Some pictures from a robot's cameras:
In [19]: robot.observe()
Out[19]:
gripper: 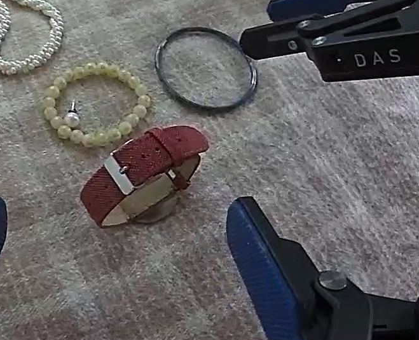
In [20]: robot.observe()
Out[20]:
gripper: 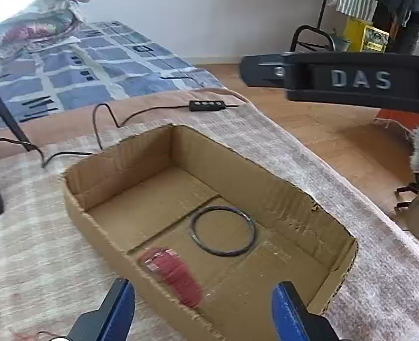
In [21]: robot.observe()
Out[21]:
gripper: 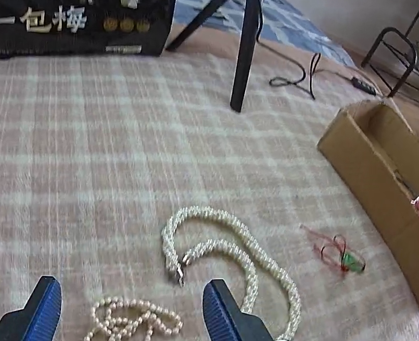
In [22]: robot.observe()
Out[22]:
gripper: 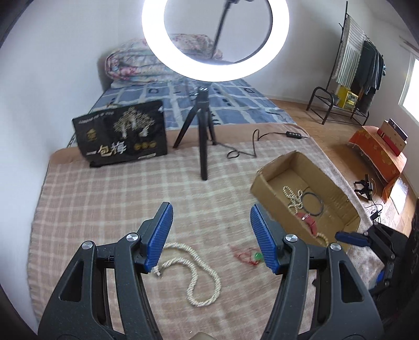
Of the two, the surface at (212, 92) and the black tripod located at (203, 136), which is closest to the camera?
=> black tripod located at (203, 136)
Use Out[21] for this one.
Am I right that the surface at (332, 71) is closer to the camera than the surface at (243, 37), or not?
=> No.
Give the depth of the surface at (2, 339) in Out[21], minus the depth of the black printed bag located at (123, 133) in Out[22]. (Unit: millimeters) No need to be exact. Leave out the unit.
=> -263
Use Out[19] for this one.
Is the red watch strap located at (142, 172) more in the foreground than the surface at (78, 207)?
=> Yes.
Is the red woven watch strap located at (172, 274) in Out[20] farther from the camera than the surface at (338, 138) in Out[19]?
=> No.
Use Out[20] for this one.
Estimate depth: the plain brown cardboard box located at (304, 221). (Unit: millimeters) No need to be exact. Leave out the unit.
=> 304
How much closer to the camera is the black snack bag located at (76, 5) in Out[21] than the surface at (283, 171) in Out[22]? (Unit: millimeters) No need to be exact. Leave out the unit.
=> 97
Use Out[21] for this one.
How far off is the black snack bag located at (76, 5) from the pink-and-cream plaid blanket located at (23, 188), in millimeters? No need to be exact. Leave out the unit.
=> 218
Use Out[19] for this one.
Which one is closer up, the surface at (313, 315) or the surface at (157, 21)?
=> surface at (313, 315)
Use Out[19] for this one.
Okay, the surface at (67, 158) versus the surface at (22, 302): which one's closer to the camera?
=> surface at (22, 302)
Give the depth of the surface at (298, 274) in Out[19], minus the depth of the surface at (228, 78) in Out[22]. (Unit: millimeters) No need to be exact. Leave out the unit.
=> -186
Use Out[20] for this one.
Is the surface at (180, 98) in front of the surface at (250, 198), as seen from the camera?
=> No.
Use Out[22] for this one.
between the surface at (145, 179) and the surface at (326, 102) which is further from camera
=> surface at (326, 102)
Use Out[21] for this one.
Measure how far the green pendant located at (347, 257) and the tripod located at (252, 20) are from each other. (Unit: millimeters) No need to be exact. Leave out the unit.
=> 269
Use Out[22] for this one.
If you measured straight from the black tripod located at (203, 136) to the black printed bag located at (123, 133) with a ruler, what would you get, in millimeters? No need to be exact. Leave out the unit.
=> 187
